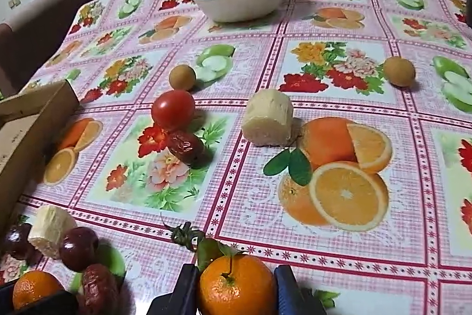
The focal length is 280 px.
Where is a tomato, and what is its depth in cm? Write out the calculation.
Pixel: (171, 111)
Edges: (151, 115), (195, 104)
Apparent span = sqrt((195 - 151)^2 + (115 - 104)^2) = 45 px
Actual span ≈ 3.4 cm
Distance from the camera = focal length * actual span / apparent span = 280 * 3.4 / 45 = 21.2 cm
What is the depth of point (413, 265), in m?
0.122
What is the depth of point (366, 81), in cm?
20.8
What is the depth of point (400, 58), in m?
0.185
